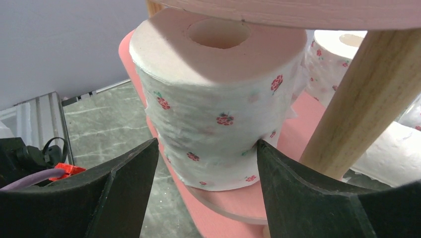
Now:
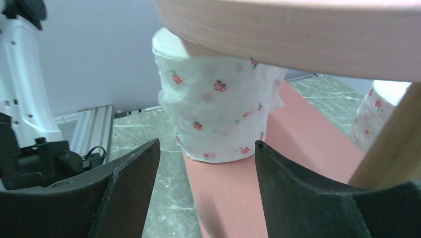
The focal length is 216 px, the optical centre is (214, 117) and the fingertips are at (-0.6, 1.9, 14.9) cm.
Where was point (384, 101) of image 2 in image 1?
[323, 50]
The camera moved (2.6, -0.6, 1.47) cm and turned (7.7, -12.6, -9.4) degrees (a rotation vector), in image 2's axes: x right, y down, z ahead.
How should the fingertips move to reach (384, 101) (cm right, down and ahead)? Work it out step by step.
In image 1: (323, 50)
Lens distortion: small, but the parallax is too slight for a reliable depth
Depth by eye ≈ 25.9 cm
Right of the camera ≈ 20.7 cm
Down from the camera ≈ -2.0 cm
Offset = (right, down, depth) - fingertips = (20.7, -2.0, 25.9) - (-0.6, 1.9, 14.9) = (21.3, -3.9, 11.0) cm
If I closed now, would that point be between the fingertips? no
